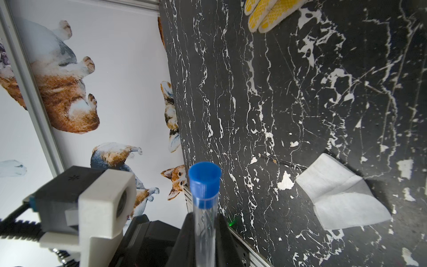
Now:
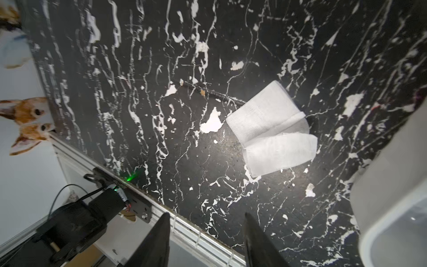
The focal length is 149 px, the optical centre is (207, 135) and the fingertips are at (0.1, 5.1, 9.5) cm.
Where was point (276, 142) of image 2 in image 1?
[341, 200]
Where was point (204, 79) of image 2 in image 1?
[274, 153]
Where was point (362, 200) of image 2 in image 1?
out of view
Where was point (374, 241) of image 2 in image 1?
out of view
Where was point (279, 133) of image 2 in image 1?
[339, 193]
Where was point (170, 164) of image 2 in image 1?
[259, 214]
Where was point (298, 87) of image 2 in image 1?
[346, 155]
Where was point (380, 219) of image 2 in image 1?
out of view
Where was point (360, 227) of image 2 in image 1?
out of view
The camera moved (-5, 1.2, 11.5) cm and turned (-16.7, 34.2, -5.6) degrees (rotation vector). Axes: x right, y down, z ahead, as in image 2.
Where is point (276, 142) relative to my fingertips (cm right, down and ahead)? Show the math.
Match in image 1: (341, 200)
Lens distortion: small
Without the rotation = (341, 200) rotated by (16.7, -34.2, 5.6) degrees = (220, 148)
Parallax in x = 220 − 276 = -56 px
Pixels from centre = 220 − 207 = 13 px
Depth = (focal length × move right − pixels from centre × move ahead) ÷ parallax = (149 × (-5) − 13 × 11.5) ÷ (-56) = (-745 − 149.5) ÷ (-56) = -894.5 ÷ (-56) = 16.0 cm
Right of the camera = (x − centre x) × depth ÷ focal length = (276 − 207) × 16.0 ÷ 149 = 7.4 cm
Down from the camera = (y − centre y) × depth ÷ focal length = (142 − 135) × 16.0 ÷ 149 = 0.8 cm
Offset = (right, down, depth) − fingertips = (7.4, 0.8, 16.0) − (0.1, 5.1, 9.5) = (7.3, -4.3, 6.5) cm
Would the fingertips close on that exact spot? no
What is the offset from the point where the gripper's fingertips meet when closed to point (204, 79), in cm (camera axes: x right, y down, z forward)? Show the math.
Match in image 1: (274, 153)
Lens distortion: small, but non-square pixels can throw off triangulation
Estimated depth ≈ 18.7 cm
Right of the camera ≈ -0.4 cm
Down from the camera ≈ -6.5 cm
Offset = (right, down, depth) − fingertips = (-0.4, -6.5, 18.7) − (0.1, 5.1, 9.5) = (-0.5, -11.6, 9.2) cm
Would the fingertips close on that exact spot? no
